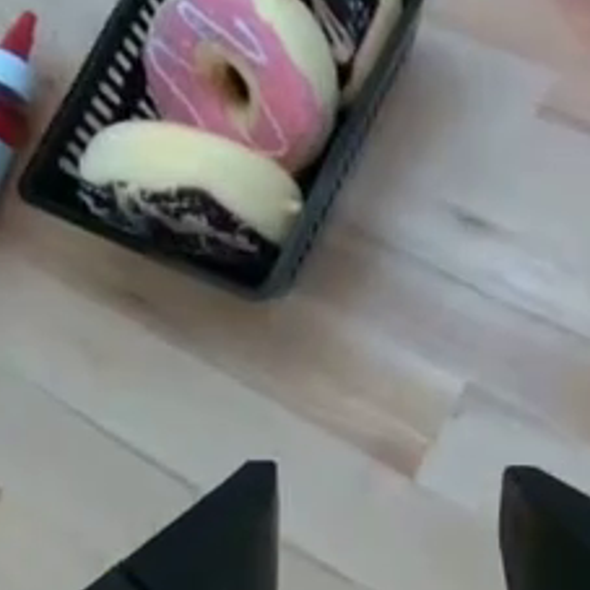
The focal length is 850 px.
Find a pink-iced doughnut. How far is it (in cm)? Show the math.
Position in the image: (240, 63)
Endpoints: (155, 22), (335, 97)
Apparent span = sqrt((335 - 155)^2 + (97 - 22)^2) = 195 px
Actual span ≈ 7.5 cm
Depth = focal length * actual span / apparent span = 850 * 7.5 / 195 = 32.7 cm
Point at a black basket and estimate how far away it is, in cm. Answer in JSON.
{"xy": [107, 100], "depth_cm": 34.2}
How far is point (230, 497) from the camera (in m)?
0.093
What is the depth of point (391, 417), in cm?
33.2
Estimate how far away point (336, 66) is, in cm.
32.0
